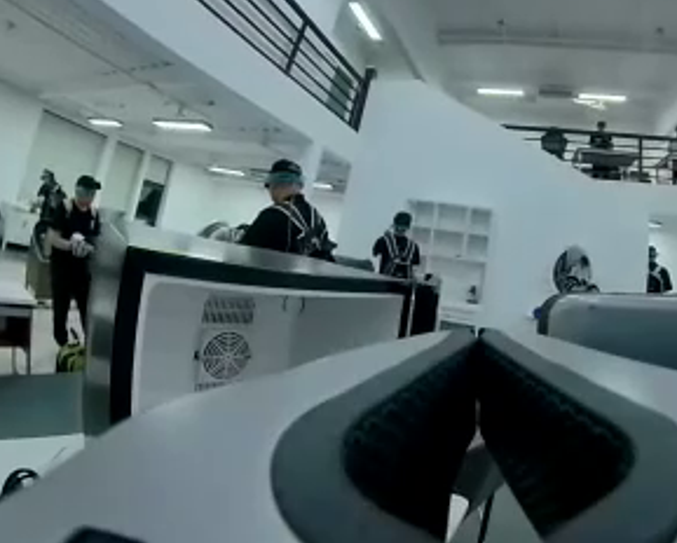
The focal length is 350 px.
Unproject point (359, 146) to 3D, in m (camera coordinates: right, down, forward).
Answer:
(0.221, -1.640, 4.593)

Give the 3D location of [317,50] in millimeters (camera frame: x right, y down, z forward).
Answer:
(-394, -2442, 3620)

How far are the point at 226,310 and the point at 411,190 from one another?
388.1cm

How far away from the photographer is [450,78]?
5727 mm

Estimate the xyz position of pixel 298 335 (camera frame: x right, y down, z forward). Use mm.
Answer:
(-79, 126, 753)

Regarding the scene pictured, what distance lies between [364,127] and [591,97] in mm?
4289

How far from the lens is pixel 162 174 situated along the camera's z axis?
6.099 meters

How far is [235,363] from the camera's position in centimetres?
67.4

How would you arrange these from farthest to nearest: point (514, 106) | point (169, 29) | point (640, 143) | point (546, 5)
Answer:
point (514, 106), point (640, 143), point (546, 5), point (169, 29)

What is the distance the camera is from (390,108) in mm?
4511

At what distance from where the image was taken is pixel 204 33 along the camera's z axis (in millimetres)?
2599

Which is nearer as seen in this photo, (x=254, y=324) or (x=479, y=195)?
(x=254, y=324)

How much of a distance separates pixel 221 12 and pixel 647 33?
564.3cm

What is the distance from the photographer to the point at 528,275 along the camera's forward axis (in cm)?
361.4

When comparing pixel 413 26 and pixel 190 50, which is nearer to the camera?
pixel 190 50

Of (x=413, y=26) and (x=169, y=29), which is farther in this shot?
(x=413, y=26)

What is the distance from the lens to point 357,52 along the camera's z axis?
477.3cm

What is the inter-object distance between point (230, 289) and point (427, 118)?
4496 mm

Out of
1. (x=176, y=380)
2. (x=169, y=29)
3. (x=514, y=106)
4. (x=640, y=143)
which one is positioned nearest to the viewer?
(x=176, y=380)

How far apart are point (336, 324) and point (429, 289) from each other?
196 mm

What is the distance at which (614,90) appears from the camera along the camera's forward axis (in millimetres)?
4356

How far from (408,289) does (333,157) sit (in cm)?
419.0

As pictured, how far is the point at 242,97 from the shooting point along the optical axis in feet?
10.459
